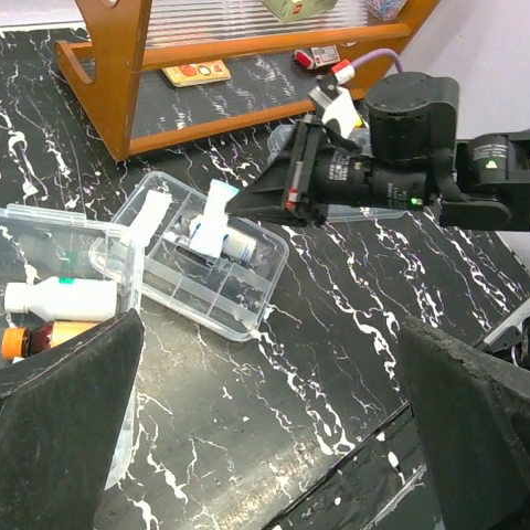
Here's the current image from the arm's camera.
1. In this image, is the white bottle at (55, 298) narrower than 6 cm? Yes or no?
Yes.
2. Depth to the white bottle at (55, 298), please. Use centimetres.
41.0 cm.
